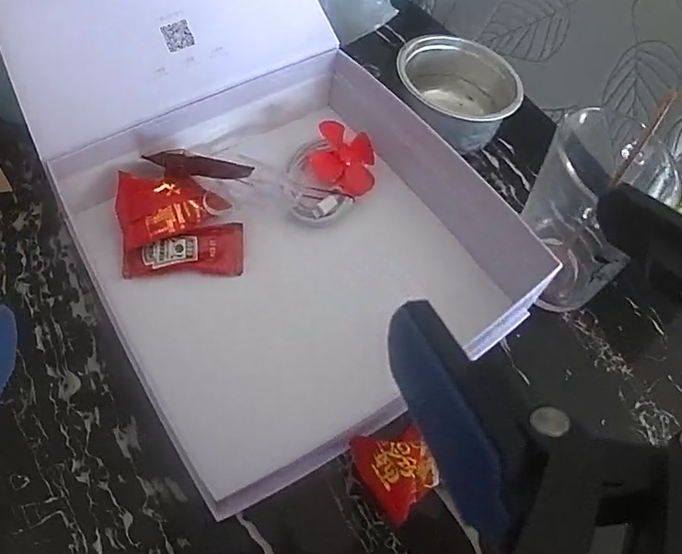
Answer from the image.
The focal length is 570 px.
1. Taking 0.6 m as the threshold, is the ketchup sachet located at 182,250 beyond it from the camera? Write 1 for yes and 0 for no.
0
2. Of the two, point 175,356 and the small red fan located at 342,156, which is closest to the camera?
That would be point 175,356.
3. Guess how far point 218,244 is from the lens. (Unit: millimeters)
Approximately 347 mm.
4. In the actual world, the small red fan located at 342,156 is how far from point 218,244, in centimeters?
Just about 10.0 cm.
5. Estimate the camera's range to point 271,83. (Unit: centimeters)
Maybe 37.3 cm.
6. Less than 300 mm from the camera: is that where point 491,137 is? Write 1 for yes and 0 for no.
0
